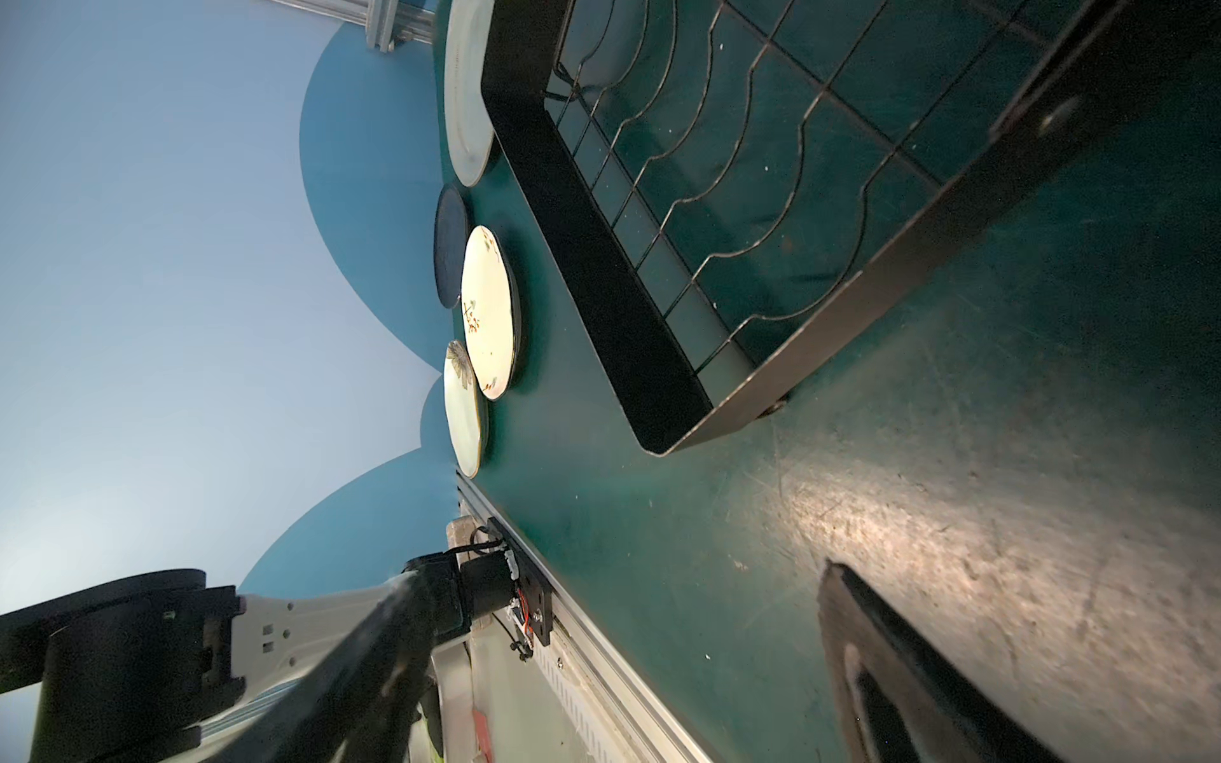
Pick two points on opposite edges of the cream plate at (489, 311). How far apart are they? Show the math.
Physical span: about 19.5 cm
Edge pixels: (478, 226), (500, 395)
Span in pixels = sqrt((500 - 478)^2 + (395 - 226)^2) = 170 px
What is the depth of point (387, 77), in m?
0.713
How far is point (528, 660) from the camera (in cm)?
54.7
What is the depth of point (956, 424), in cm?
15.0
